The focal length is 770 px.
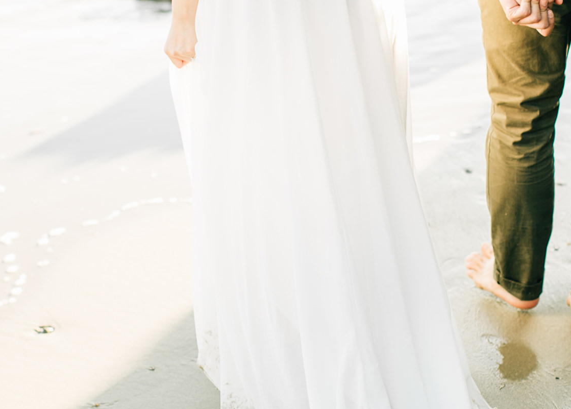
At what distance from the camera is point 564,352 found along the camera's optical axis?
6.30 ft

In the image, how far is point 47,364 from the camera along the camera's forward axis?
6.91ft

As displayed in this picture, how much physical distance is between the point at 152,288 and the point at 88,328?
0.77 feet

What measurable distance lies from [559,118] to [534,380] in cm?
146

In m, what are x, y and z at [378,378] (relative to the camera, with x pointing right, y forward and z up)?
(0.18, 1.50, -0.34)

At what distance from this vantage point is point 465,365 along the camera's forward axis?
63.7 inches

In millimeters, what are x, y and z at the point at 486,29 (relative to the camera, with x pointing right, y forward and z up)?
(454, 1706, 396)

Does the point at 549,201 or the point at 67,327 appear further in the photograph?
the point at 67,327

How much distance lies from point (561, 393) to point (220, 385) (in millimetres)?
803

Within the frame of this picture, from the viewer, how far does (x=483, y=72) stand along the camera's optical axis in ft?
11.5

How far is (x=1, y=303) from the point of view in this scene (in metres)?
2.39

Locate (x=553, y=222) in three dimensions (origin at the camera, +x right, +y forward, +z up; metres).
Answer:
(0.84, 2.35, -0.06)

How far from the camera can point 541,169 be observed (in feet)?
6.03

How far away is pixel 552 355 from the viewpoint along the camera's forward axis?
6.29 ft

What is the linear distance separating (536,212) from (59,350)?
1332 mm

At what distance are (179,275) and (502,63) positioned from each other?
123 cm

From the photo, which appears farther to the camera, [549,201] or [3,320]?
[3,320]

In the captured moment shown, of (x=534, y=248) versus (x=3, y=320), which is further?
(x=3, y=320)

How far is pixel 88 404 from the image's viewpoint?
195 centimetres

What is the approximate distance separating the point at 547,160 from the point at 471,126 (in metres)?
1.28

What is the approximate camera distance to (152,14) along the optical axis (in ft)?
16.3
